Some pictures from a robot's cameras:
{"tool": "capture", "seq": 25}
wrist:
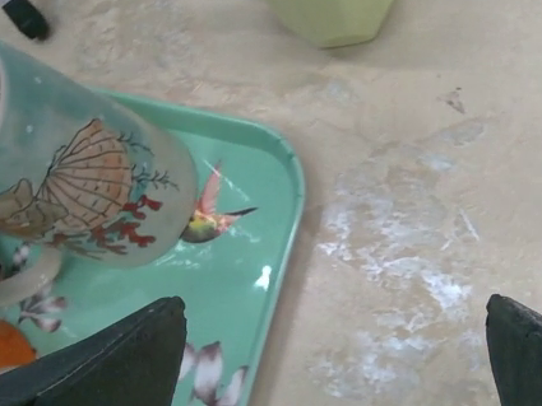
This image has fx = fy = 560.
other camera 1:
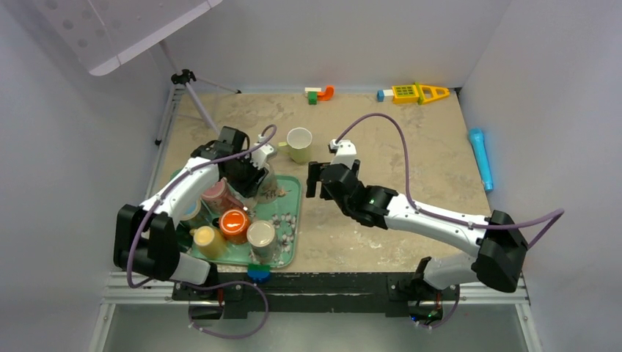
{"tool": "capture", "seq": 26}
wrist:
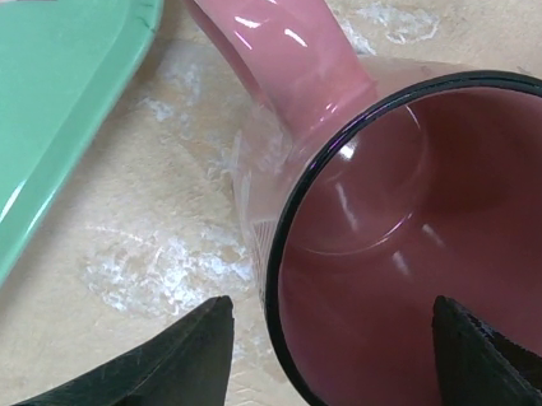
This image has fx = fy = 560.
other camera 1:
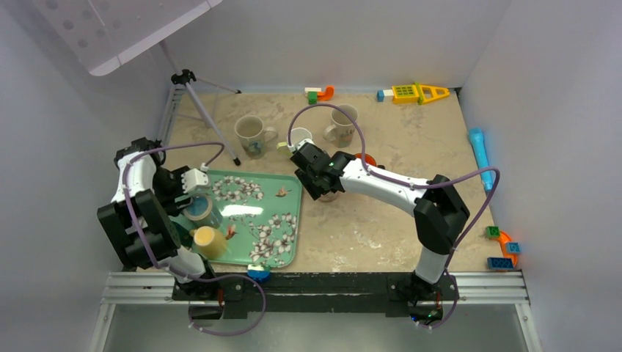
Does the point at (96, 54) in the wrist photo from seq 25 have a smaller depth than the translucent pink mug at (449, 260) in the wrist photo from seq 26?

no

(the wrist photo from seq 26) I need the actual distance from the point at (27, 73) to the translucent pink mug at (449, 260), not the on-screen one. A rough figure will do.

155 mm

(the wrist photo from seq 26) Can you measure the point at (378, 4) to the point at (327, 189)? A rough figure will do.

72 mm

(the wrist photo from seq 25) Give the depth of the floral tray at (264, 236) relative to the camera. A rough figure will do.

324 mm

